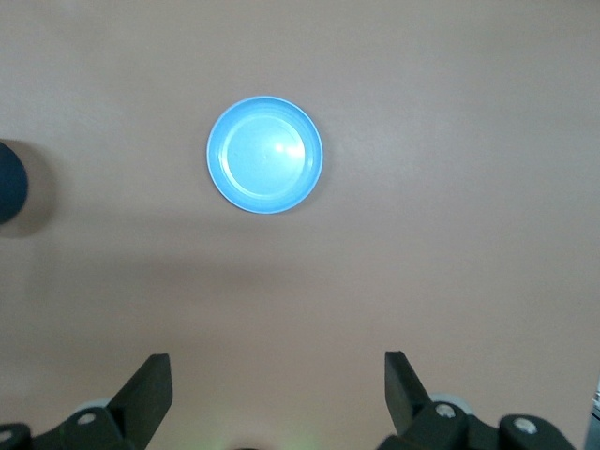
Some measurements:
Determine the physical width of the plate @ (263,147). Answer in inches. Roughly is fine. Format: JSON
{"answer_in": 8}
